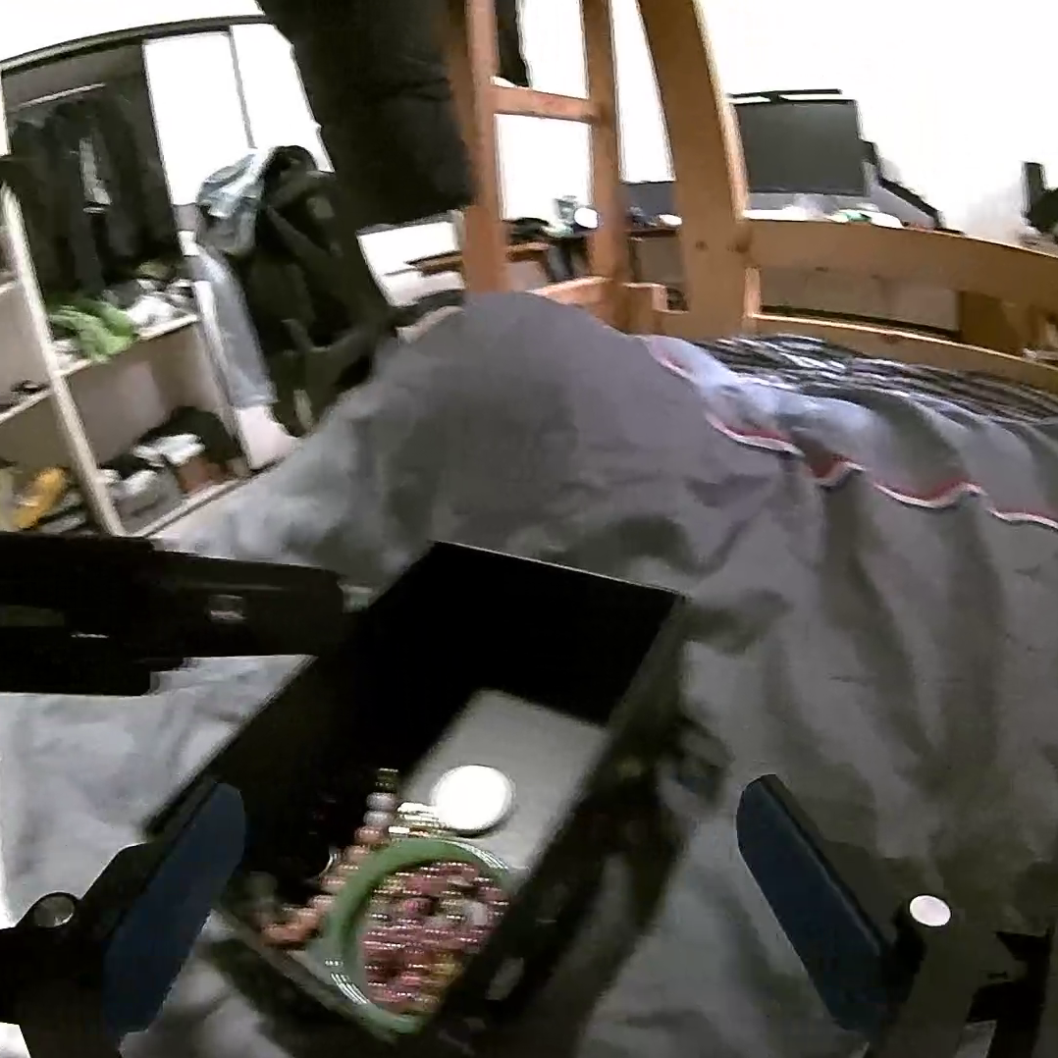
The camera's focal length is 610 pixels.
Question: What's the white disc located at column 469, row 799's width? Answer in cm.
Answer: Somewhere near 3.2 cm.

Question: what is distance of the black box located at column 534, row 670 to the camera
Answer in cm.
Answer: Approximately 26.5 cm.

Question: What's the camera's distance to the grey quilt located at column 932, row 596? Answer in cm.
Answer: Close to 23.6 cm.

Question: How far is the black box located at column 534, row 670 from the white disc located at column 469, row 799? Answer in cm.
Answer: approx 6.5 cm

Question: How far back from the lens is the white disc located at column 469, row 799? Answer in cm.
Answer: I'd estimate 23.1 cm.

